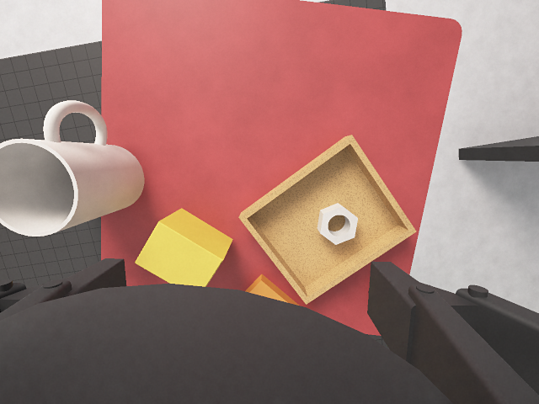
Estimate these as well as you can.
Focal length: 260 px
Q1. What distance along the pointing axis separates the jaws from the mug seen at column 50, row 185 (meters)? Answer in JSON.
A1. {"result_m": 0.160}

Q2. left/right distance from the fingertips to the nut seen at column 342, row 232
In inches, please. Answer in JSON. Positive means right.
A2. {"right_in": 3.5}

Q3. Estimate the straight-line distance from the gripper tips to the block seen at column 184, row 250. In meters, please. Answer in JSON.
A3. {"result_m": 0.164}

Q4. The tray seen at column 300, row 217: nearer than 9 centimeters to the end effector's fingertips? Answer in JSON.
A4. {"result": false}

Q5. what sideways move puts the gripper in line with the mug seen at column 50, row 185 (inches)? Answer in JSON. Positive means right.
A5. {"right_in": -8.3}

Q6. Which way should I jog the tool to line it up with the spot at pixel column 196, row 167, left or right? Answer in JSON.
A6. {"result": "left"}

